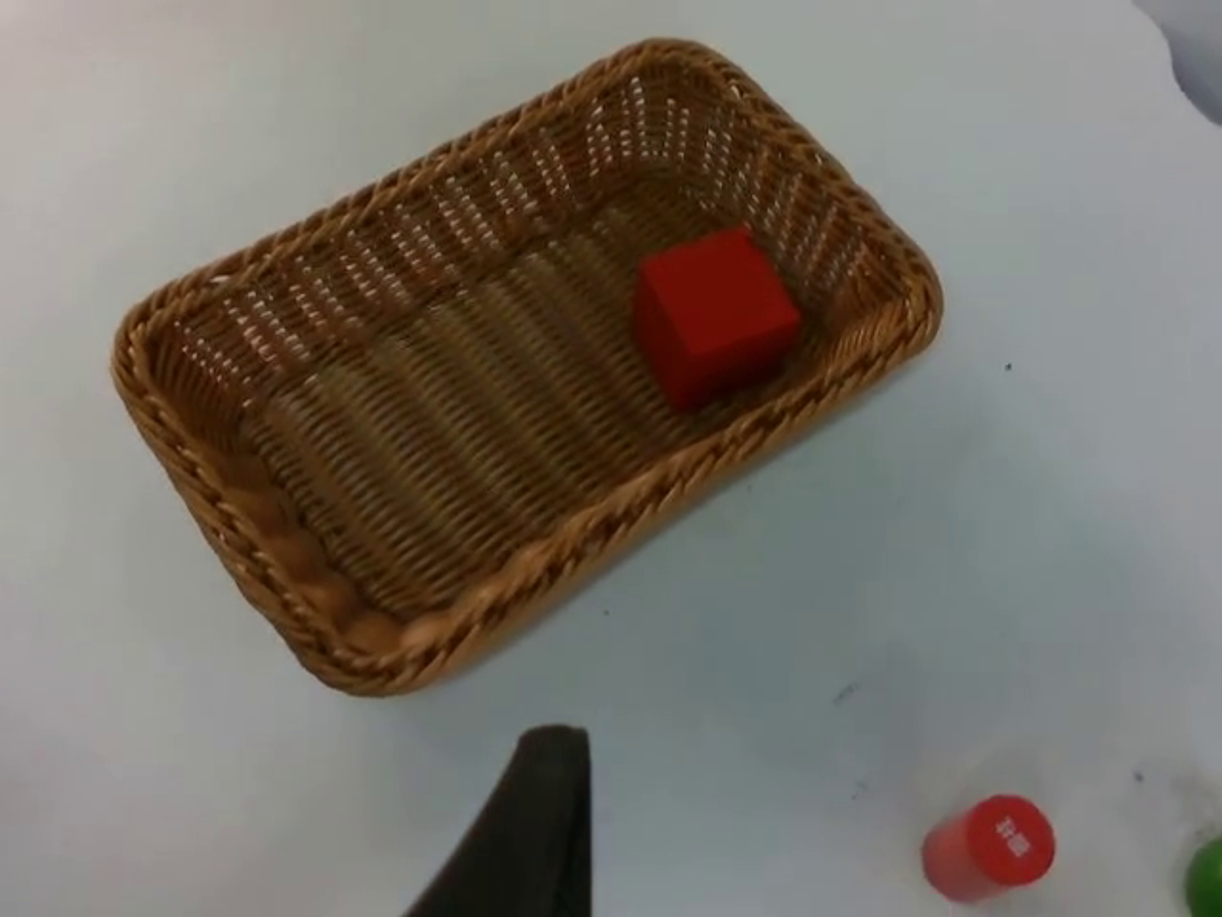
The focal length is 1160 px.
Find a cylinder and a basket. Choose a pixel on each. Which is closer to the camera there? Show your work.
Cylinder: pixel (988, 845), depth ≈ 37.8 cm
Basket: pixel (212, 497), depth ≈ 42.1 cm
Comparison: 37.8 < 42.1
Answer: cylinder
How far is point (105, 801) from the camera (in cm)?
43.5
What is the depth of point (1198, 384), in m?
0.53
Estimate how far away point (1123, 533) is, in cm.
49.5
